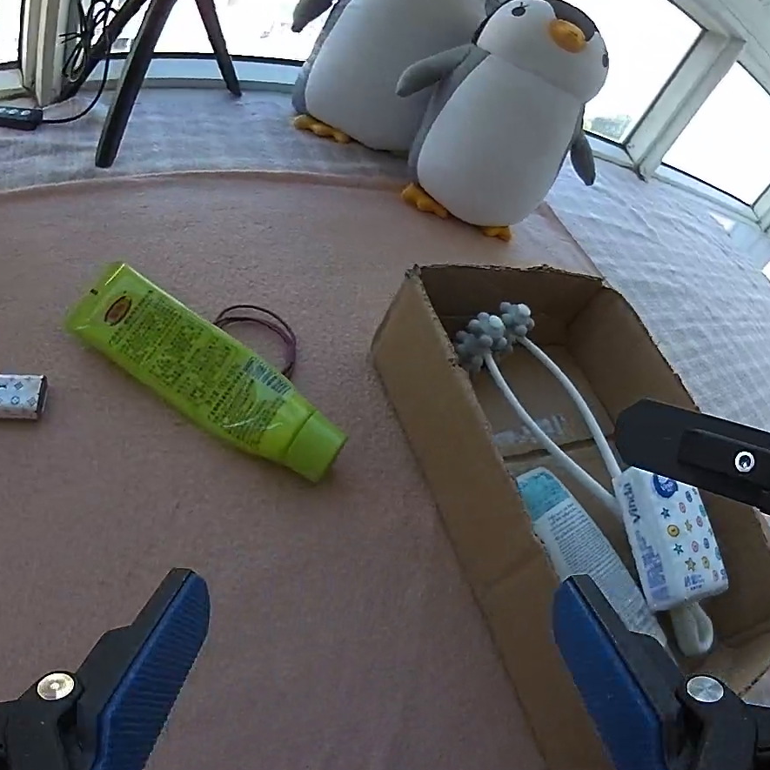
Question: Rotate the picture 90 degrees anticlockwise: which edge, bottom or top, is the lime-green tube now closer to?
(1) top
(2) bottom
Answer: 2

Question: When the lime-green tube is dragged toward the photo's centre, which side of it trails, left or right?
(1) left
(2) right
Answer: 1

